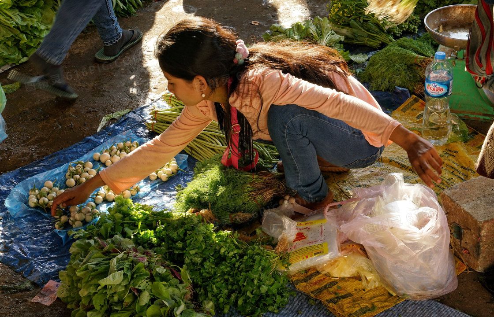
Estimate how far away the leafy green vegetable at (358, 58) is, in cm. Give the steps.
Endpoints: (350, 59), (368, 56)
Real size ≈ 16.7 cm
Size in the image = √((368 − 350)² + (59 − 56)²) = 18 px
Focal length ≈ 400 px
Distance from the camera = focal length × real size ÷ size in the image = 400 × 16.7 ÷ 18 = 371.1 cm
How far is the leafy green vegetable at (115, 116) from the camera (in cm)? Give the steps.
Endpoints: (97, 130), (130, 109)
Real size ≈ 34.5 cm
Size in the image = √((130 − 97)² + (130 − 109)²) = 39 px
Distance from the camera = focal length × real size ÷ size in the image = 400 × 34.5 ÷ 39 = 353.8 cm
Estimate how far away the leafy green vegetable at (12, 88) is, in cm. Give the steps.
Endpoints: (3, 90), (20, 85)
Real size ≈ 17.4 cm
Size in the image = √((20 − 3)² + (90 − 85)²) = 18 px
Distance from the camera = focal length × real size ÷ size in the image = 400 × 17.4 ÷ 18 = 386.7 cm
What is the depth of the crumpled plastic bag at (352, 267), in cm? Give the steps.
Endpoints: (319, 265), (380, 285)
Real size ≈ 33.1 cm
Size in the image = √((380 − 319)² + (285 − 265)²) = 64 px
Distance from the camera = focal length × real size ÷ size in the image = 400 × 33.1 ÷ 64 = 206.9 cm
